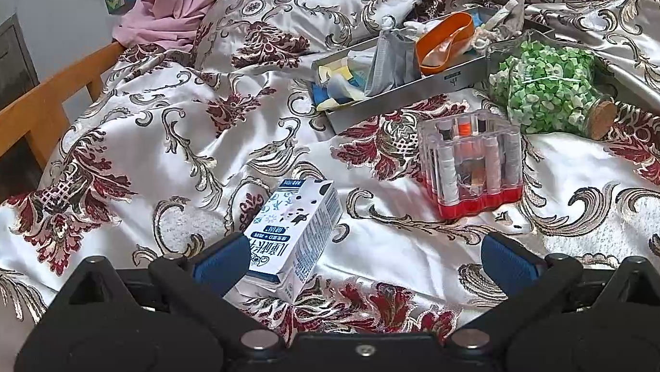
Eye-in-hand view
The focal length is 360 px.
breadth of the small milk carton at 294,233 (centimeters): 6.4
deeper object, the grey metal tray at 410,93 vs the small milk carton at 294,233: grey metal tray
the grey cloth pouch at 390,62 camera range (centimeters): 44.0
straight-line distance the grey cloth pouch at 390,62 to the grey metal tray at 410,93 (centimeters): 4.6
